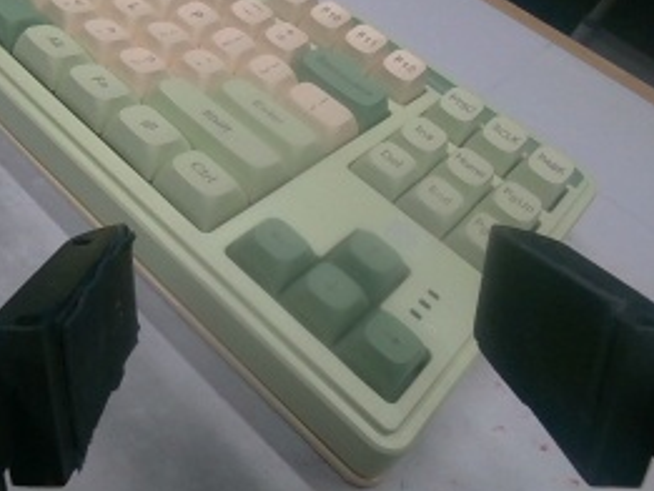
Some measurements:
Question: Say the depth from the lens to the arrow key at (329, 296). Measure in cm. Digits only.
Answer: 13.6

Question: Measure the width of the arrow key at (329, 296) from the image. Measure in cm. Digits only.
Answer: 1.6

